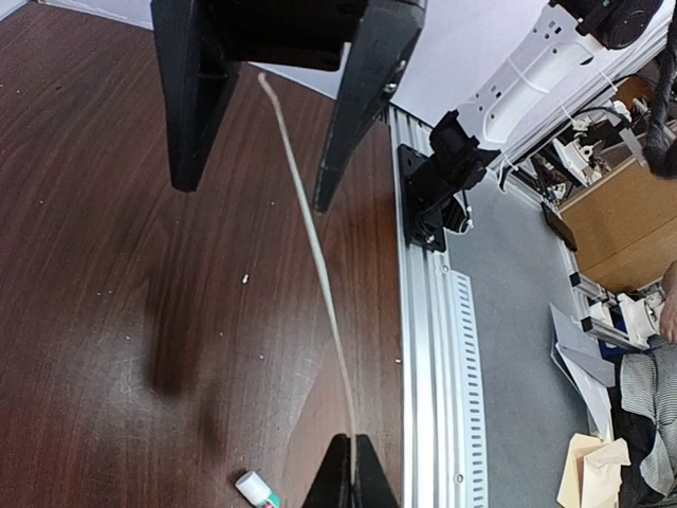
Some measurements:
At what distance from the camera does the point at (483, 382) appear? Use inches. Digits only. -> 16.7
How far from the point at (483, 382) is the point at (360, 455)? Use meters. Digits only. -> 0.402
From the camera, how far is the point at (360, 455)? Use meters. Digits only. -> 0.079
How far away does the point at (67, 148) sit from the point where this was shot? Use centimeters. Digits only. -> 28.4
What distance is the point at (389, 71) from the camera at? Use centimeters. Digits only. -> 10.4
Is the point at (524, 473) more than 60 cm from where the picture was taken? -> no
